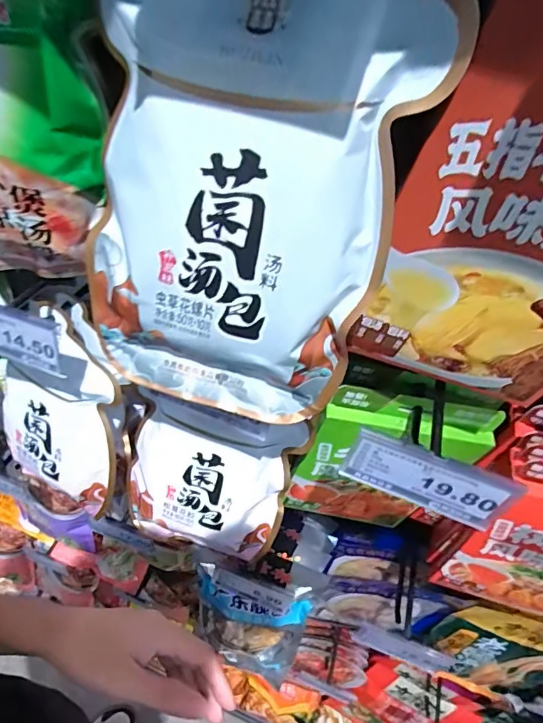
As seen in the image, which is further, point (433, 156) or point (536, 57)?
point (433, 156)

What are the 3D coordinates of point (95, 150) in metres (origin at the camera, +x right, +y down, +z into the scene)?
(-0.114, -0.130, 0.297)

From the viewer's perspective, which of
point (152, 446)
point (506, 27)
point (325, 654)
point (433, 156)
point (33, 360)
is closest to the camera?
point (506, 27)

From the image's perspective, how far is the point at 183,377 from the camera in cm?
30.2

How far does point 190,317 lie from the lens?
0.269m

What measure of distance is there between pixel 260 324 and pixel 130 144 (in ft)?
0.372

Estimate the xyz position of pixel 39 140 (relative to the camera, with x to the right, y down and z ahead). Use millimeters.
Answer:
(-142, -130, 277)

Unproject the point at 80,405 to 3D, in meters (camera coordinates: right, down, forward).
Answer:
(-0.182, 0.043, 0.400)

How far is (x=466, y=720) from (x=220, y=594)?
22.93 inches

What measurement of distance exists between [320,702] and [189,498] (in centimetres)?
87.6

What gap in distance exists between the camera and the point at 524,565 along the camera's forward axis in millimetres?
431

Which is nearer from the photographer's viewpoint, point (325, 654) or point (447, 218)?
point (447, 218)

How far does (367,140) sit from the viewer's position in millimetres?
227

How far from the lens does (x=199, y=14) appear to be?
218 millimetres

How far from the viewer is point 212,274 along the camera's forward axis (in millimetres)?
255

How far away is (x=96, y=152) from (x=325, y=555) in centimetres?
55.9

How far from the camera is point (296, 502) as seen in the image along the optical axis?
0.515 m

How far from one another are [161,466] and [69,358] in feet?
0.448

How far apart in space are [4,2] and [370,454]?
12.85 inches

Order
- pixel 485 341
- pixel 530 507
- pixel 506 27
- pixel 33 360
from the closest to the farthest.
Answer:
pixel 506 27 < pixel 485 341 < pixel 33 360 < pixel 530 507

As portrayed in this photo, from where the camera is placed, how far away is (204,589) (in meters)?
0.614

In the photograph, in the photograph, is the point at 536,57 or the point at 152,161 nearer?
the point at 536,57

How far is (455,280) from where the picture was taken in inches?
10.93
